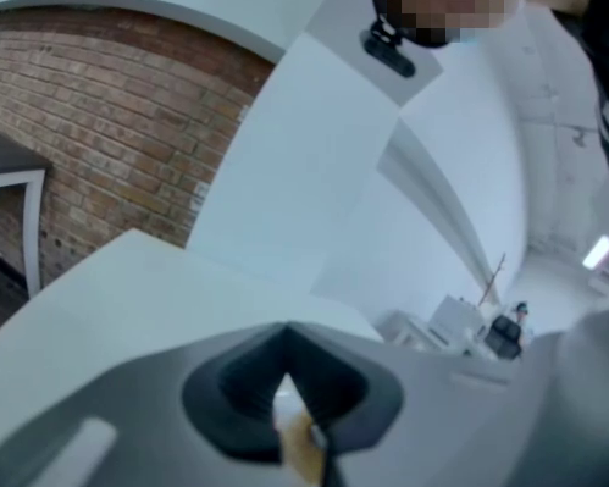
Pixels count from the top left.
- Farther one, point [407, 150] or point [294, 299]?
(1) point [294, 299]
(2) point [407, 150]
- 2
- What's the camera's distance to point [175, 115]?
(1) 87.1 cm
(2) 44.6 cm
- 2
- Quick one: depth of point [343, 270]?
(1) 51.1 cm
(2) 90.4 cm
(3) 159.9 cm
(4) 28.9 cm
- 2
- What's the depth to point [176, 145]?
(1) 208.8 cm
(2) 100.6 cm
(3) 433.6 cm
(4) 48.5 cm
- 4
- please estimate depth for point [149, 115]
(1) 83.9 cm
(2) 171.6 cm
(3) 41.0 cm
(4) 20.0 cm
- 3
- Give me the range from the camera to point [160, 274].
(1) 61.9 cm
(2) 30.1 cm
(3) 127.1 cm
- 2
- Determine the distance from point [176, 145] to point [343, 270].
(1) 87.9 cm
(2) 152.5 cm
- 1
- Based on this photo, what's the distance between point [294, 299] and point [149, 115]?
(1) 42.2 cm
(2) 78.3 cm
- 2
